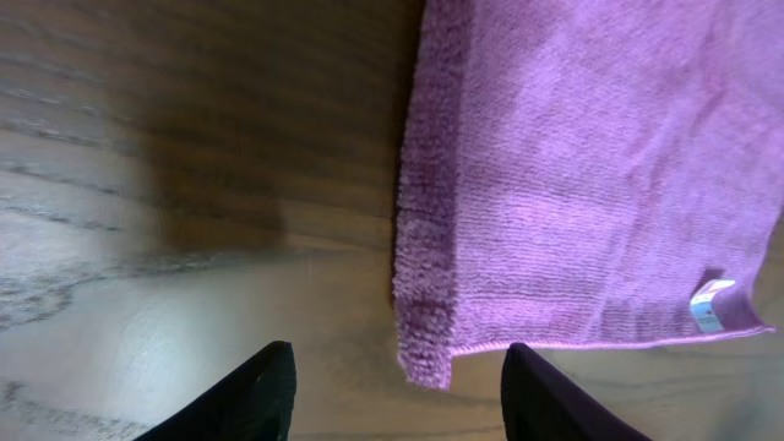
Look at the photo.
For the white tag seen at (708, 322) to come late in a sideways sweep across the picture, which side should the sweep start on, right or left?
left

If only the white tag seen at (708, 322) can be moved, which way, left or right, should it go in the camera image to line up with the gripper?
left

